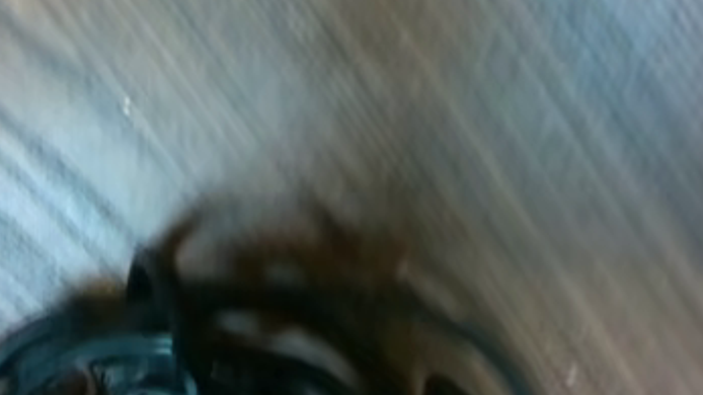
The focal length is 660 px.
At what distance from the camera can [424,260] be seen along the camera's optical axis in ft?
0.474

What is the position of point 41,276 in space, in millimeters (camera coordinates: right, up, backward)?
(-74, -19, -150)

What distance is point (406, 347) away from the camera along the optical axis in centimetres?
15.0

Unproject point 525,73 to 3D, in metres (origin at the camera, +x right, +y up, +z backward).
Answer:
(0.034, 0.024, -0.133)

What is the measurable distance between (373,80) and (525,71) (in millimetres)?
30

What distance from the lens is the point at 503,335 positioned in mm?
148

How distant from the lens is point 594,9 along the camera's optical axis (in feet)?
0.423

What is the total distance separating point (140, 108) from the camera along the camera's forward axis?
0.454 ft

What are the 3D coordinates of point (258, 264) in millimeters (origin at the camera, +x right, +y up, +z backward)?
(-21, -15, -147)

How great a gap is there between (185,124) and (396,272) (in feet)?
0.183

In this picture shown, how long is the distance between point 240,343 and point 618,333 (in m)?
0.082

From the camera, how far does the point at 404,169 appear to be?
5.48 inches

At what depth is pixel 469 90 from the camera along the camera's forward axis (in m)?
0.134

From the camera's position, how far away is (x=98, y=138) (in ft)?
0.461

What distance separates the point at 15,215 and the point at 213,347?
56 mm

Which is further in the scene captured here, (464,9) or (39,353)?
(39,353)

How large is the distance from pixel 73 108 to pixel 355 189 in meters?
0.065

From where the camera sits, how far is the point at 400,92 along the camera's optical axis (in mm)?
135
